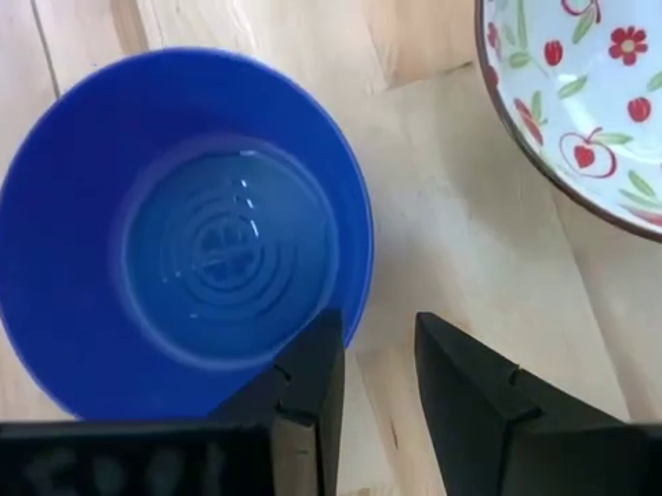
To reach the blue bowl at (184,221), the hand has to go left.
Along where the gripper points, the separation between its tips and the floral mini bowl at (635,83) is 7.3 cm.
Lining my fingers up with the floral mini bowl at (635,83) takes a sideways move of 9.4 cm right.
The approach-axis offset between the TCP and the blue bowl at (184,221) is 7.8 cm.
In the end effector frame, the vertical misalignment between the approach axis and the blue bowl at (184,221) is 0.5 cm up.
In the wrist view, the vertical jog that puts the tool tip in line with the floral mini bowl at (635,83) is 5.8 cm up.
